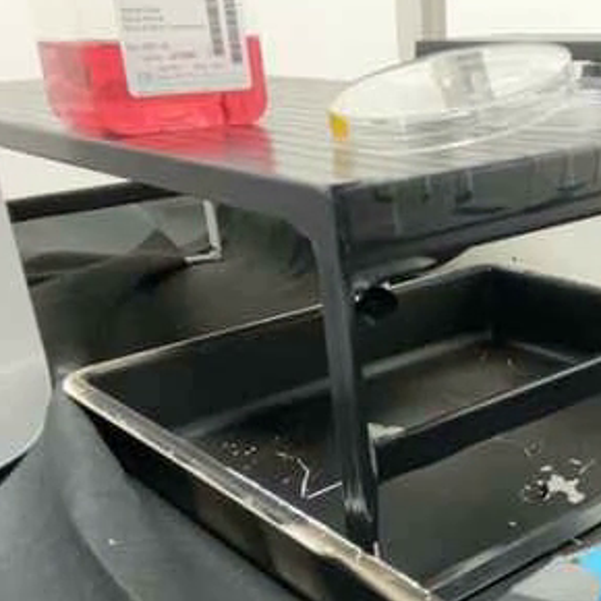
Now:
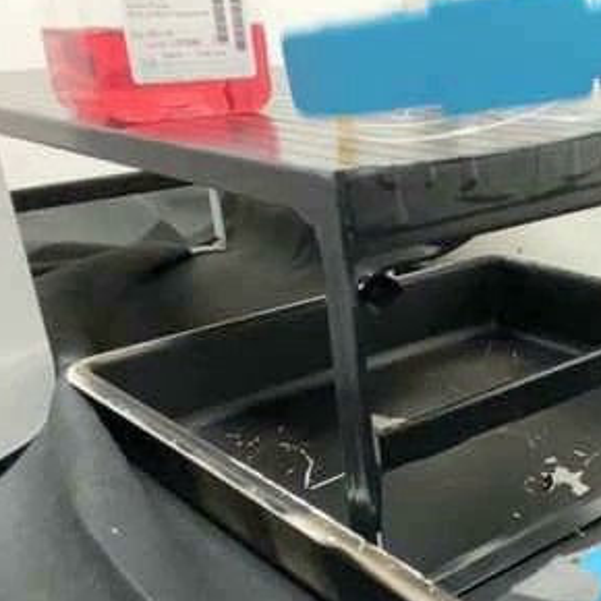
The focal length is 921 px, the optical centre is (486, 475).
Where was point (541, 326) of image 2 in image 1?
[537, 335]
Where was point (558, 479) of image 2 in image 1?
[554, 488]
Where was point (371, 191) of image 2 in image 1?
[368, 204]
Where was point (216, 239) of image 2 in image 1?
[211, 248]
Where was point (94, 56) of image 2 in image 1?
[90, 69]
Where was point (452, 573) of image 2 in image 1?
[449, 582]
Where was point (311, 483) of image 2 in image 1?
[308, 493]
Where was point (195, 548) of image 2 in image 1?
[192, 558]
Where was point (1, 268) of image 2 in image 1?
out of view
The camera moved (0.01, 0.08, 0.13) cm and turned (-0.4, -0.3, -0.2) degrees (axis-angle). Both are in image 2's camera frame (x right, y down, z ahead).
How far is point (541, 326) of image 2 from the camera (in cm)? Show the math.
Match in image 1: (537, 335)
Lens distortion: small
Without the rotation = (537, 335) rotated by (0.4, 0.3, 0.2) degrees = (542, 329)
Disparity in y = 329 - 326 = 3 px, too small to triangulate
Depth ≈ 54.3 cm
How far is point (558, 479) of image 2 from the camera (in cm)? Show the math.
Match in image 1: (554, 488)
Lens distortion: small
Without the rotation = (554, 488) rotated by (0.4, 0.3, 0.2) degrees = (559, 482)
Disparity in y = 482 - 479 = 3 px, too small to triangulate
Depth ≈ 39.6 cm
